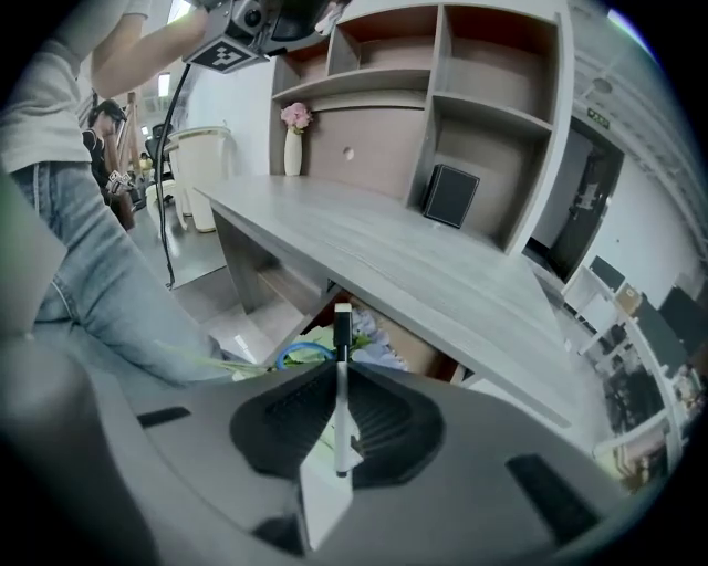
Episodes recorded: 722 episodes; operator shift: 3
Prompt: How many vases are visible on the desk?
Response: There is one vase visible on the desk.

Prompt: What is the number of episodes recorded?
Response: 722 episodes

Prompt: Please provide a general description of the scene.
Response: A wide-angle view shows a grey desk with built-in shelves, holding a vase of pink flowers and a dark rectangular object, with an open drawer containing artificial flowers below. A person in jeans stands at the left with a handheld device raised near the top of the view. Other furniture, another person and a dark door are visible in the surrounding room.

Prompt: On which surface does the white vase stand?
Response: The white vase stands on the grey wood-grain desk.

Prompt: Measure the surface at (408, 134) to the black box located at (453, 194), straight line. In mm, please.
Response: 274

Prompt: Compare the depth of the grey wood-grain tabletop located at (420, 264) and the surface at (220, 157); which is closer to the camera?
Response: grey wood-grain tabletop located at (420, 264)

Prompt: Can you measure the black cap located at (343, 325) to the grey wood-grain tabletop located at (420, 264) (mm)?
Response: 103

